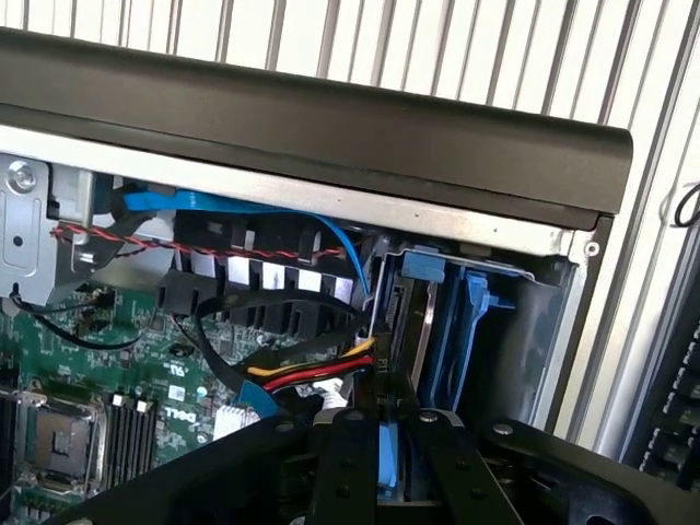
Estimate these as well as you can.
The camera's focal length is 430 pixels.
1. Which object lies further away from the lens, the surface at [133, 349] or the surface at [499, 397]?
The surface at [133, 349].
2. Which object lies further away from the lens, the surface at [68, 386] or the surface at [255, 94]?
The surface at [68, 386].
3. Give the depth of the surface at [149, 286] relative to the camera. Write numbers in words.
Three hundred forty-seven millimetres.
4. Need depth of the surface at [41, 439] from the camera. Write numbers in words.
Three hundred sixty-seven millimetres.
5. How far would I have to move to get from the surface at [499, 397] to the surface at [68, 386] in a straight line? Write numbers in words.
Three hundred forty-six millimetres.
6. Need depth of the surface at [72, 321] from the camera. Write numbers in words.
Three hundred forty-seven millimetres.
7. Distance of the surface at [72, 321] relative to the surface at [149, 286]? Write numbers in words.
Seventy millimetres.
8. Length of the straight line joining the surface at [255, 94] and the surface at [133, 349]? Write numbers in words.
Two hundred seventy millimetres.
